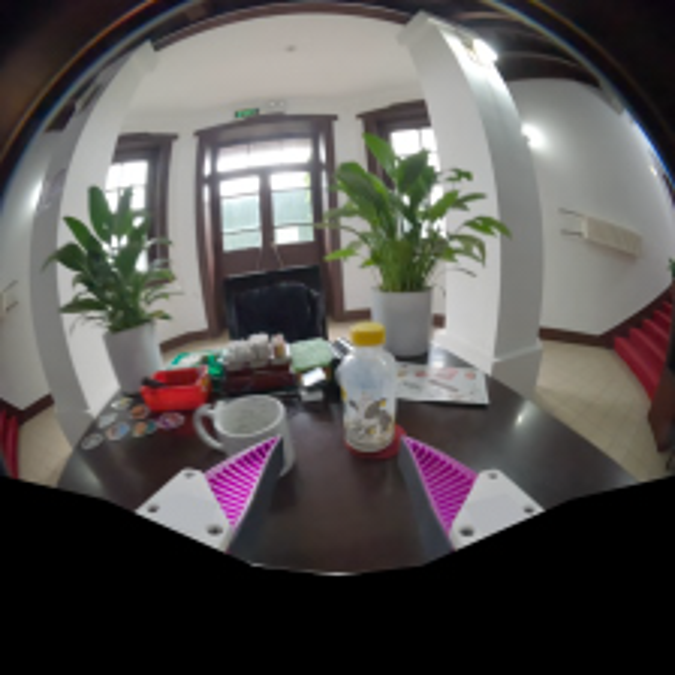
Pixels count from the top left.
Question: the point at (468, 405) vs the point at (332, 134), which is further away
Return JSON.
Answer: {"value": "point at (332, 134)"}

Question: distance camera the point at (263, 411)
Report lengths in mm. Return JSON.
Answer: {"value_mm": 341}

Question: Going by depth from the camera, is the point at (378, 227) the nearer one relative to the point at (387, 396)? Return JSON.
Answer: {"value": false}

